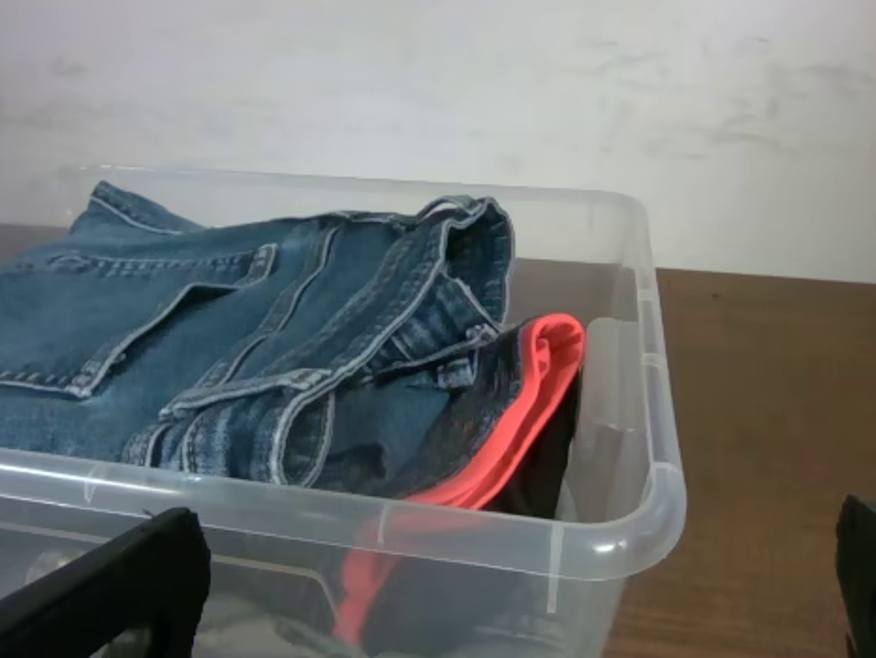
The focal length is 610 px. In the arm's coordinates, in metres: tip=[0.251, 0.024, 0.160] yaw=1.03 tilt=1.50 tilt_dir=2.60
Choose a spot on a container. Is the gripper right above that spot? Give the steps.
Container: pixel (6, 510)
Where the gripper would land: below the picture
Offset right in the picture ~ -0.136 m
Offset up in the picture ~ 0.053 m
Picture right, in the arm's axes = (cos(yaw), sin(yaw)) = (cos(1.03), sin(1.03)) = (0.515, 0.857)
Picture up, in the arm's axes = (-sin(yaw), cos(yaw)) = (-0.857, 0.515)
Move = offset right * picture right + offset up * picture up = -0.136 * (0.515, 0.857) + 0.053 * (-0.857, 0.515) = (-0.115, -0.089) m
Target = tip + move = (0.251, 0.024) + (-0.115, -0.089) = (0.136, -0.065) m
Length of the move = sqrt((-0.115)**2 + (-0.089)**2) = 0.145 m
Lined up (within 0.02 m)? 0.145 >= 0.02, so no
